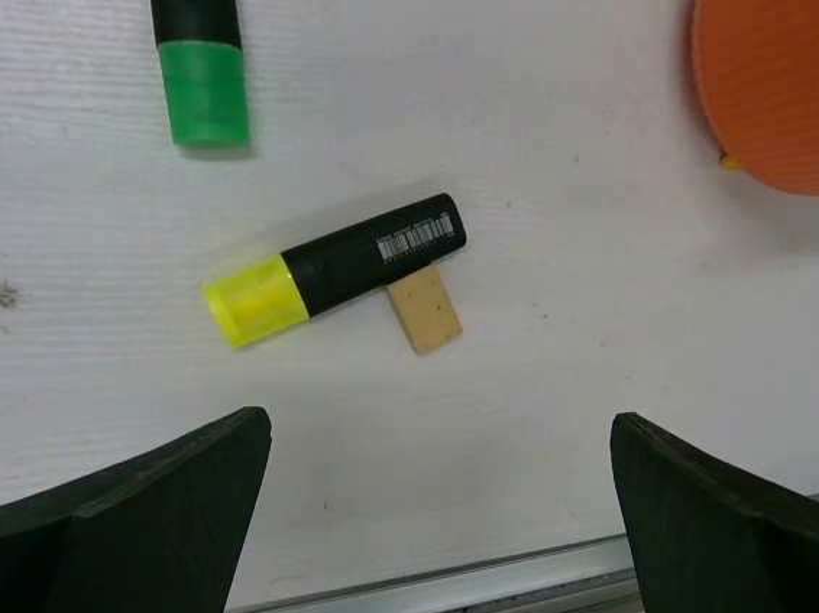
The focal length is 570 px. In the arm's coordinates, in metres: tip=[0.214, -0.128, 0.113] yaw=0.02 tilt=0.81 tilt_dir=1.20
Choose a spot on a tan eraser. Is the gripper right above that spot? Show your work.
Tan eraser: pixel (420, 297)
Where the gripper would land: (359, 362)
Error right in the picture ≈ 0.024 m
Error up in the picture ≈ 0.028 m
Picture right, in the arm's axes = (cos(yaw), sin(yaw)) = (cos(0.02), sin(0.02)) = (1.000, 0.020)
Picture up, in the arm's axes = (-sin(yaw), cos(yaw)) = (-0.020, 1.000)
Move = error right × picture right + error up × picture up = 0.024 × (1.000, 0.020) + 0.028 × (-0.020, 1.000) = (0.023, 0.028) m
New position = tip + move = (0.214, -0.128) + (0.023, 0.028) = (0.237, -0.100) m
Distance to move = √(0.023² + 0.028²) = 0.036 m
Lined up (within 0.02 m)? 0.036 ≥ 0.02, so no
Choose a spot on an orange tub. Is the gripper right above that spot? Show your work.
Orange tub: pixel (796, 109)
Where the gripper would land: (359, 362)
Error right in the picture ≈ 0.154 m
Error up in the picture ≈ 0.101 m
Picture right, in the arm's axes = (cos(yaw), sin(yaw)) = (cos(0.02), sin(0.02)) = (1.000, 0.020)
Picture up, in the arm's axes = (-sin(yaw), cos(yaw)) = (-0.020, 1.000)
Move = error right × picture right + error up × picture up = 0.154 × (1.000, 0.020) + 0.101 × (-0.020, 1.000) = (0.152, 0.104) m
New position = tip + move = (0.214, -0.128) + (0.152, 0.104) = (0.366, -0.024) m
Distance to move = √(0.152² + 0.104²) = 0.184 m
Lined up (within 0.02 m)? 0.184 ≥ 0.02, so no
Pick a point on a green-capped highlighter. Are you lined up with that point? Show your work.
Green-capped highlighter: pixel (197, 35)
Where the gripper would land: (359, 362)
Error right in the picture ≈ -0.057 m
Error up in the picture ≈ 0.116 m
Picture right, in the arm's axes = (cos(yaw), sin(yaw)) = (cos(0.02), sin(0.02)) = (1.000, 0.020)
Picture up, in the arm's axes = (-sin(yaw), cos(yaw)) = (-0.020, 1.000)
Move = error right × picture right + error up × picture up = -0.057 × (1.000, 0.020) + 0.116 × (-0.020, 1.000) = (-0.059, 0.115) m
New position = tip + move = (0.214, -0.128) + (-0.059, 0.115) = (0.155, -0.013) m
Distance to move = √((-0.059)² + 0.115²) = 0.129 m
Lined up (within 0.02 m)? 0.129 ≥ 0.02, so no
